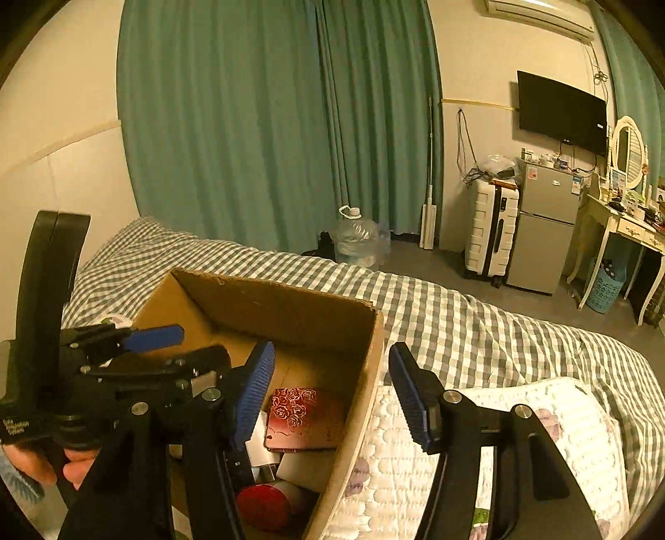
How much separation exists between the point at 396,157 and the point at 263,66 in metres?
1.161

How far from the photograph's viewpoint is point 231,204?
1253 mm

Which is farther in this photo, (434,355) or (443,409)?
(434,355)

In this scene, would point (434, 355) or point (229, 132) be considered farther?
point (229, 132)

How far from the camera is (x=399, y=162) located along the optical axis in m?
1.765

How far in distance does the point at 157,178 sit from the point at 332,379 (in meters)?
1.099

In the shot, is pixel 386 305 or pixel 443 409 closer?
pixel 443 409

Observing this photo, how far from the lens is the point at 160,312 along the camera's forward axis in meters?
0.219

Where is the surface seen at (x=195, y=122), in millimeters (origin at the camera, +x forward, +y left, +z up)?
(914, 644, 738)

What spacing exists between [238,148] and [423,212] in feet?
4.590

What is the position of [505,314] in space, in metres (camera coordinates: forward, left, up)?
(0.287, -0.233, -0.047)

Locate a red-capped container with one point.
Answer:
(265, 504)

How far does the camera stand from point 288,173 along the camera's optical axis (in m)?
1.564

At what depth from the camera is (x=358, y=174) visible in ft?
6.492

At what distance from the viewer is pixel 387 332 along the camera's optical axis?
0.283m

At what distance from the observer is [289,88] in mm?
1348

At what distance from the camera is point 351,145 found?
1860mm

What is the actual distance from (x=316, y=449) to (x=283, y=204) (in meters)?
1.584
